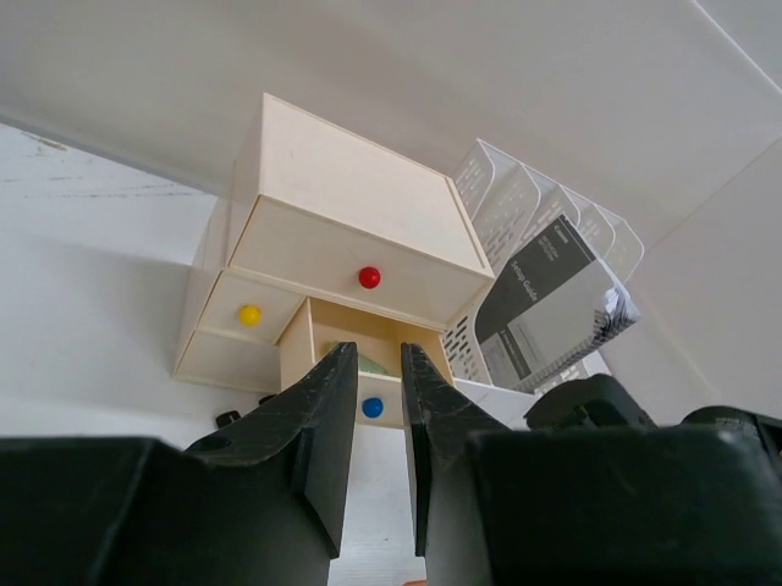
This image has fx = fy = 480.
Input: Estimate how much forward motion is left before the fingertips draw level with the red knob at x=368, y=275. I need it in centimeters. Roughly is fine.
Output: ~19 centimeters
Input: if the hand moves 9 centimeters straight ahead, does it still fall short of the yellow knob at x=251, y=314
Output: yes
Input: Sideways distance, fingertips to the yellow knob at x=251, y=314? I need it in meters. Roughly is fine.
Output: left: 0.12 meters
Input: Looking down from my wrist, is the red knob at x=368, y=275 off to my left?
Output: yes
